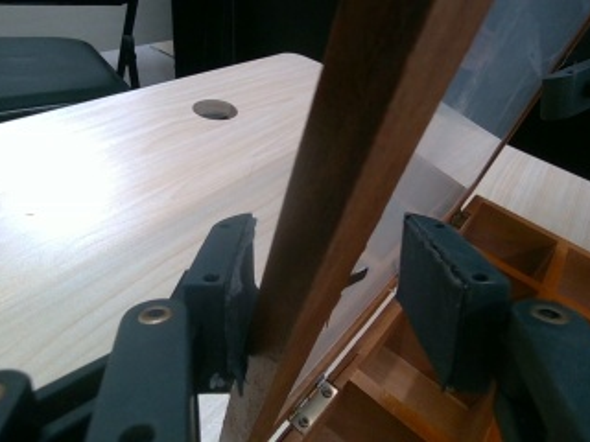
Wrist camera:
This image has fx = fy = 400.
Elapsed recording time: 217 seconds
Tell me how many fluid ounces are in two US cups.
16 US fluid ounces

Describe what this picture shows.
A dark robotic gripper is positioned around the raised edge of an open wooden box with a clear-paneled lid and divided compartments, on a pale table with a dark chair in the background.

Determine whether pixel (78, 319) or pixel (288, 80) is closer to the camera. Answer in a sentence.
Of pixel (78, 319) and pixel (288, 80), the shallower in depth is pixel (78, 319).

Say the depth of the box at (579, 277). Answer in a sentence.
The box at (579, 277) lies at roughly 275mm from the camera.

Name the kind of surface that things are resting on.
A light wood-grain table

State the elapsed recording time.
The elapsed recording time is 217 seconds.

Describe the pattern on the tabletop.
The tabletop has a pale wood-grain pattern with fine streaks.

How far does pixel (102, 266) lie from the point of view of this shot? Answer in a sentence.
Relative to the camera, pixel (102, 266) sits at a depth of 258mm.

